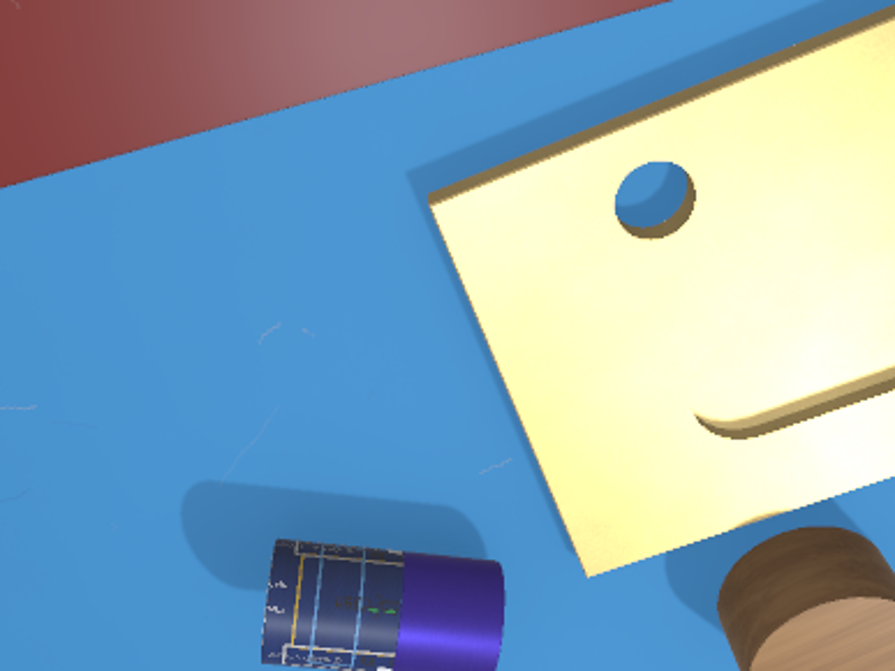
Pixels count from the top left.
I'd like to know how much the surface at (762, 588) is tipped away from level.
about 90 degrees

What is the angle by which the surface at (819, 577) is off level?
about 90 degrees

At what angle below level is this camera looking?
about 64 degrees

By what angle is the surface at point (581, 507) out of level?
about 0 degrees

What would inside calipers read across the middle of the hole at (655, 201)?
about 18 mm

